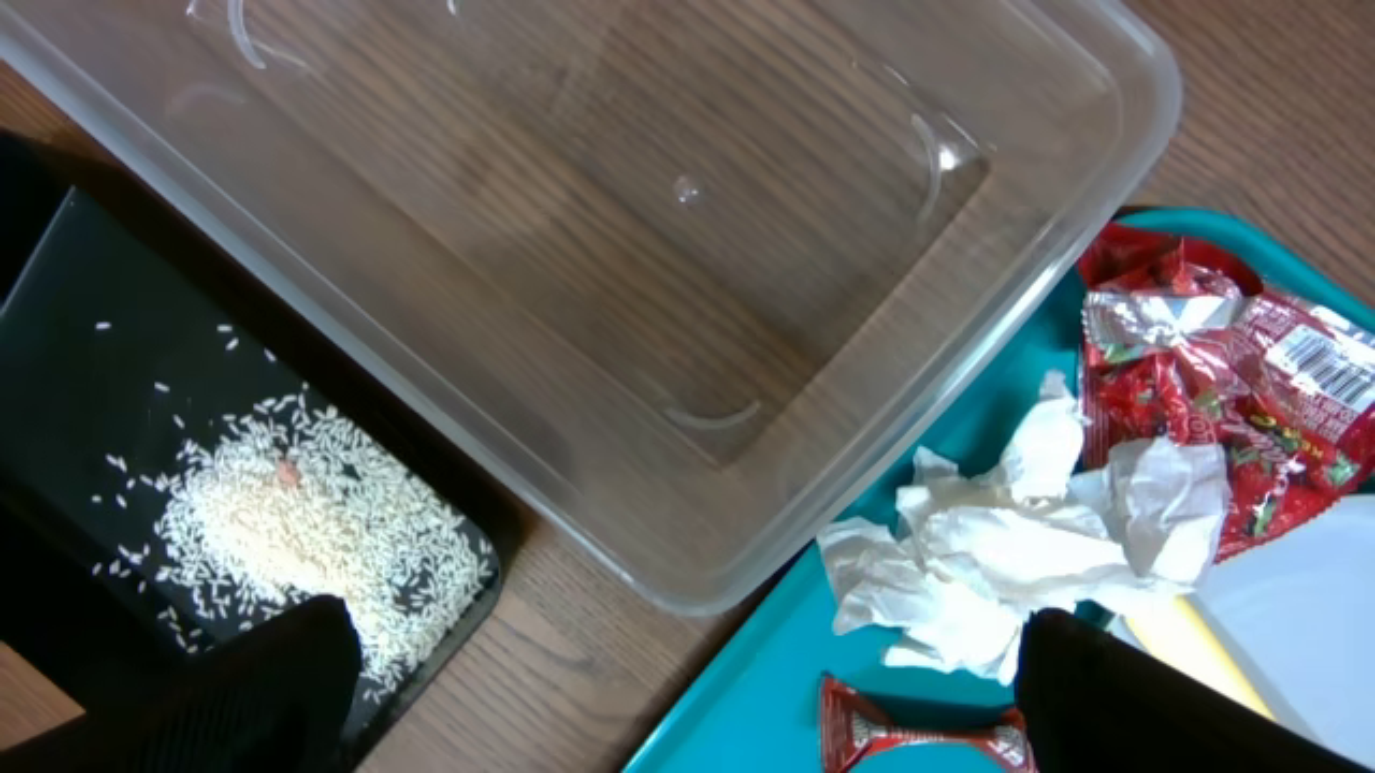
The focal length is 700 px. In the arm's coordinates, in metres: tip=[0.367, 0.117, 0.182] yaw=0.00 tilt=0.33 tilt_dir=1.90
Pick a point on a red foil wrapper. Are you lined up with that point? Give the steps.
Red foil wrapper: at (862, 733)
Going straight down, the gripper lands at: (739, 407)
Gap right in the picture ≈ 0.051 m
Gap up in the picture ≈ -0.122 m
Picture right, in the arm's axes = (cos(yaw), sin(yaw)) = (cos(0.00), sin(0.00)) = (1.000, 0.000)
Picture up, in the arm's axes = (-sin(yaw), cos(yaw)) = (0.000, 1.000)
Move = gap right × picture right + gap up × picture up = 0.051 × (1.000, 0.000) + (-0.122) × (0.000, 1.000) = (0.051, -0.122) m
Target = tip + move = (0.367, 0.117) + (0.051, -0.122) = (0.418, -0.005) m
Distance to move = √(0.051² + (-0.122)²) = 0.132 m
Lined up (within 0.02 m)? 0.132 ≥ 0.02, so no
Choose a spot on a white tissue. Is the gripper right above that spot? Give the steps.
White tissue: at (1028, 537)
Going straight down, the gripper lands at: (739, 407)
Gap right in the picture ≈ 0.097 m
Gap up in the picture ≈ -0.032 m
Picture right, in the arm's axes = (cos(yaw), sin(yaw)) = (cos(0.00), sin(0.00)) = (1.000, 0.000)
Picture up, in the arm's axes = (-sin(yaw), cos(yaw)) = (0.000, 1.000)
Move = gap right × picture right + gap up × picture up = 0.097 × (1.000, 0.000) + (-0.032) × (0.000, 1.000) = (0.097, -0.032) m
Target = tip + move = (0.367, 0.117) + (0.097, -0.032) = (0.464, 0.085) m
Distance to move = √(0.097² + (-0.032)²) = 0.102 m
Lined up (within 0.02 m)? 0.102 ≥ 0.02, so no
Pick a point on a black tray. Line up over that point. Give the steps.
Black tray: at (82, 406)
Going straight down, the gripper lands at: (739, 407)
Gap right in the picture ≈ -0.298 m
Gap up in the picture ≈ -0.007 m
Picture right, in the arm's axes = (cos(yaw), sin(yaw)) = (cos(0.00), sin(0.00)) = (1.000, 0.000)
Picture up, in the arm's axes = (-sin(yaw), cos(yaw)) = (0.000, 1.000)
Move = gap right × picture right + gap up × picture up = -0.298 × (1.000, 0.000) + (-0.007) × (0.000, 1.000) = (-0.298, -0.007) m
Target = tip + move = (0.367, 0.117) + (-0.298, -0.007) = (0.069, 0.110) m
Distance to move = √((-0.298)² + (-0.007)²) = 0.298 m
Lined up before the move (within 0.02 m)? 0.298 ≥ 0.02, so no
